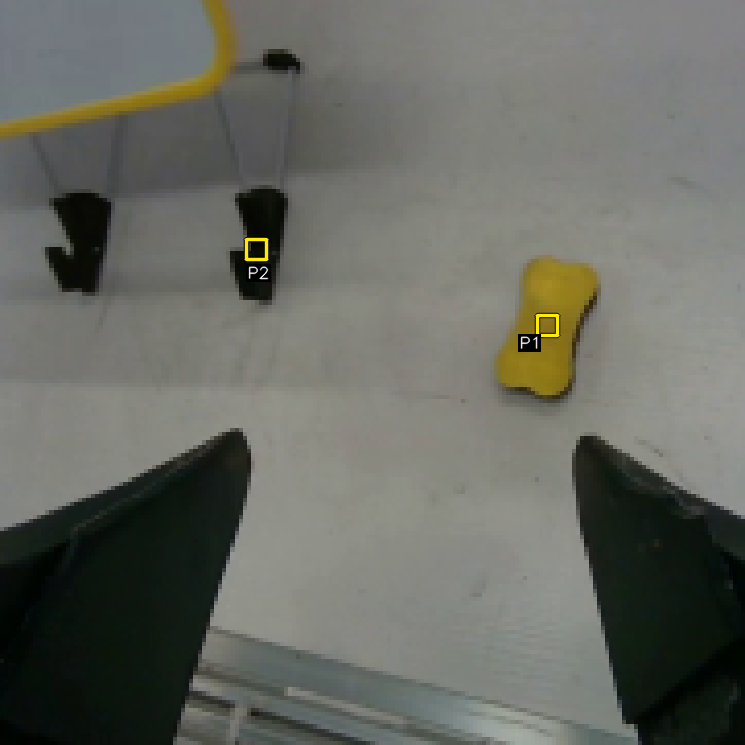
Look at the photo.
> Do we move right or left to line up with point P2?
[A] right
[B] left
[B] left
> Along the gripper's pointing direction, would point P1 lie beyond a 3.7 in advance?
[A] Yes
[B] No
[A] Yes
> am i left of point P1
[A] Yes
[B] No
[A] Yes
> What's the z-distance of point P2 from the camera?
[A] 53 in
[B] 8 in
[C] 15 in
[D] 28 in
[C] 15 in
